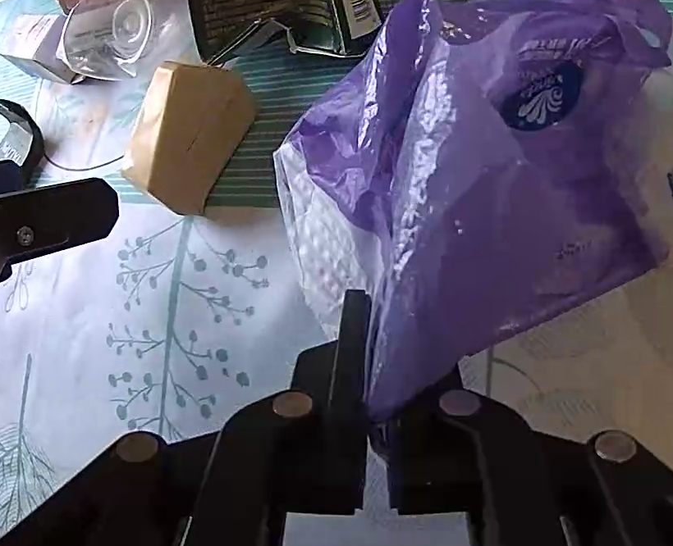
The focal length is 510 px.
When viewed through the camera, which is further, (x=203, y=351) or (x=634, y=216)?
(x=203, y=351)

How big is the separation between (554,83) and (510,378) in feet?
0.296

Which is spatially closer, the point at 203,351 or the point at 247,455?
the point at 247,455

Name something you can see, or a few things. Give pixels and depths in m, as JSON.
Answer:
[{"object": "purple bag", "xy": [498, 161], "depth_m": 0.086}]

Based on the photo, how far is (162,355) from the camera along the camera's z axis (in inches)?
7.85

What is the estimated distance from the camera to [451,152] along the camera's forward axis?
0.085m

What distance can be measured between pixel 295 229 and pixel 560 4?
0.088 metres

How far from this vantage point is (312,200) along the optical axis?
126 mm

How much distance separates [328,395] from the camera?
3.62 inches

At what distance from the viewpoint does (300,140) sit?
0.130 metres

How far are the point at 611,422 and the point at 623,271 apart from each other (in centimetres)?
5.4

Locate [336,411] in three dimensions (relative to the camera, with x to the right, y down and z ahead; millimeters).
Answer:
(0, 25, 88)

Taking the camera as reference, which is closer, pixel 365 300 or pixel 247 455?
pixel 247 455

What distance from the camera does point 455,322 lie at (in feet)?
0.303

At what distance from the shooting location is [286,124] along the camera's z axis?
0.203 m

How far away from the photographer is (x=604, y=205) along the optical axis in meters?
0.101

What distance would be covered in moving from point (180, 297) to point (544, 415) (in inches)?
5.70

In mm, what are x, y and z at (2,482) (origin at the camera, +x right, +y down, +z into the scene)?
(-191, 132, 226)
